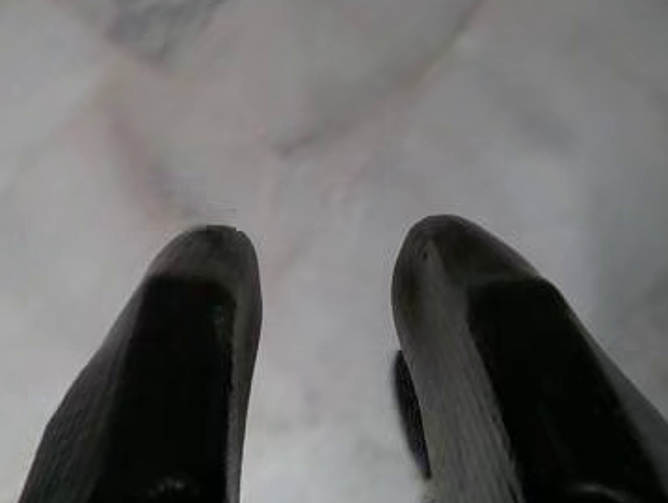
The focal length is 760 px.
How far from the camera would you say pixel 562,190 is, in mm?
674
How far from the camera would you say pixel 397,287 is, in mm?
102
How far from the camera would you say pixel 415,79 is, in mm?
702
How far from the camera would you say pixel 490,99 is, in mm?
696
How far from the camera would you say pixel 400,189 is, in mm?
685
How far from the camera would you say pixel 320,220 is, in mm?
692
